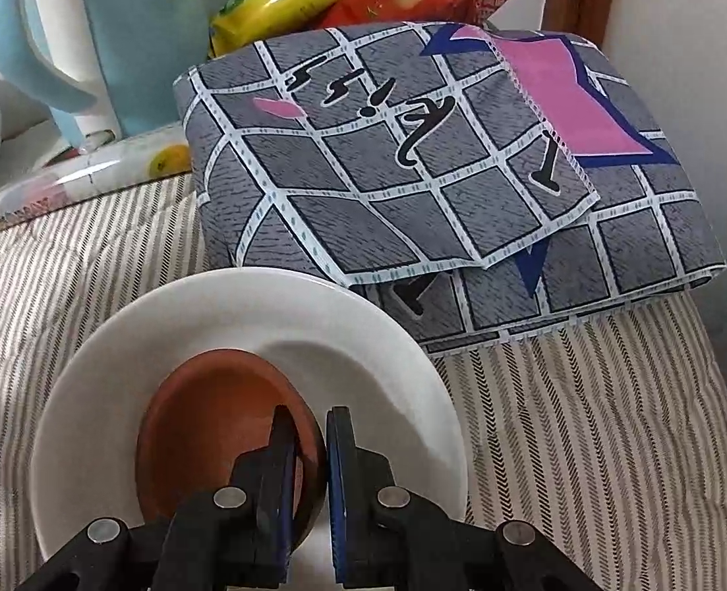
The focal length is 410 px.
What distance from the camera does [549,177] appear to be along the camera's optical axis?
177 mm

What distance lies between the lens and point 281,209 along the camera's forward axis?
0.129 metres

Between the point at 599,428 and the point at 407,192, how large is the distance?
133 mm

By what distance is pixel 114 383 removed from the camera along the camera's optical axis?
0.110 m

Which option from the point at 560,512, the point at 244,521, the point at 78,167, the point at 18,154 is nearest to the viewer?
the point at 244,521

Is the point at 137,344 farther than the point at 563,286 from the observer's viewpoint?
No

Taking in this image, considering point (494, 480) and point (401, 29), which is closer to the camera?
point (494, 480)

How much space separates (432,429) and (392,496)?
0.025 metres

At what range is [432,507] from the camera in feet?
0.243

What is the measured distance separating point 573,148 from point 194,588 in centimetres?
22.1

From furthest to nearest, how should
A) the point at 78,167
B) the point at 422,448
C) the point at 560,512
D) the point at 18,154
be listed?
the point at 18,154 → the point at 78,167 → the point at 560,512 → the point at 422,448

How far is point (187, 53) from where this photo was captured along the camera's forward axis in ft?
0.748

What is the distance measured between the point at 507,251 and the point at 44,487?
0.191 m

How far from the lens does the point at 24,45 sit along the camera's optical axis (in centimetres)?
12.3

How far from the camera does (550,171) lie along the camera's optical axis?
6.97 inches

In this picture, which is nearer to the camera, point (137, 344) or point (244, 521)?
point (244, 521)

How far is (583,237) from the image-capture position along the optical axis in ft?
0.578

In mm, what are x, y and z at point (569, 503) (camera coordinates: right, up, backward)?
(86, -81, -133)

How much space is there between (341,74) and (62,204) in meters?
0.203

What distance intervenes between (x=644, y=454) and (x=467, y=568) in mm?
137

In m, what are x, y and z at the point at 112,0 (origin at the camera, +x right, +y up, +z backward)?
(-0.147, 0.190, -0.166)

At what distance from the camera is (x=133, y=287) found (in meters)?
0.188

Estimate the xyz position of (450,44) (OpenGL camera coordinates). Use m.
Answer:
(0.048, 0.129, -0.177)
